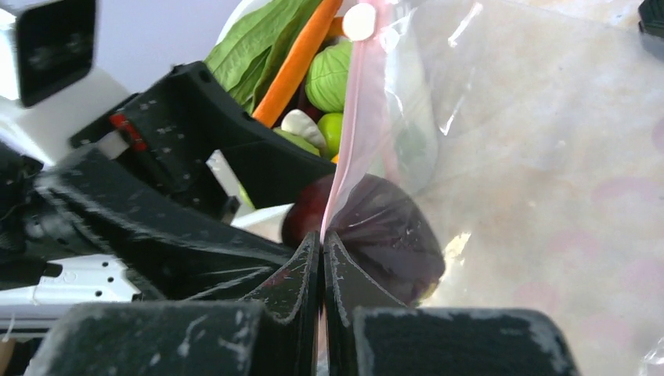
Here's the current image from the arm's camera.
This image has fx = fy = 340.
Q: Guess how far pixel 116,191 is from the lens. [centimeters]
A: 12.6
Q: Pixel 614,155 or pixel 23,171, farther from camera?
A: pixel 614,155
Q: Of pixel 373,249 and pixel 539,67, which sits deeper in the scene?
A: pixel 539,67
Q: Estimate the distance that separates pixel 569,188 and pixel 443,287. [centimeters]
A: 14.2
